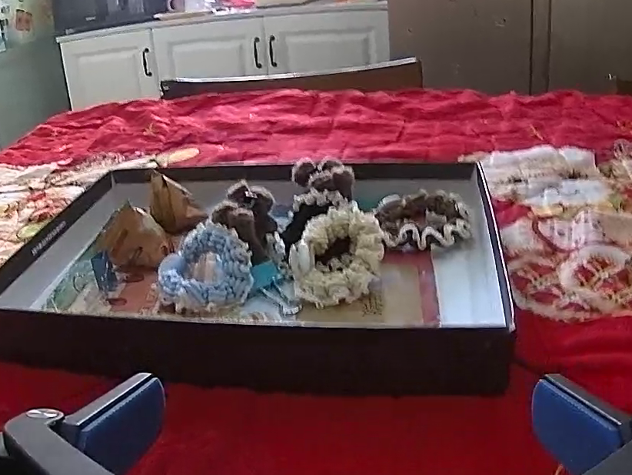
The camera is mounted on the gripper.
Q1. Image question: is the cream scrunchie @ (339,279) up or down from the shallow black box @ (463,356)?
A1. up

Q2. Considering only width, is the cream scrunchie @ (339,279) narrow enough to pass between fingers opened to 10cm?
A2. Yes.

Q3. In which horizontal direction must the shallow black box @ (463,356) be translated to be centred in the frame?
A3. left

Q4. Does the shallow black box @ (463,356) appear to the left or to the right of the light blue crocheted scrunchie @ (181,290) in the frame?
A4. right

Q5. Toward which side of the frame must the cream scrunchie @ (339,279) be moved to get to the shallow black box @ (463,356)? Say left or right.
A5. right

